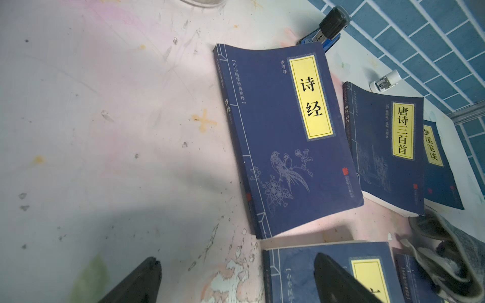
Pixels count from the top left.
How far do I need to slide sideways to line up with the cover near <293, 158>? Right: 0.059 m
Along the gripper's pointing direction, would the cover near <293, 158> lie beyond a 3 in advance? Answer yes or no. Yes
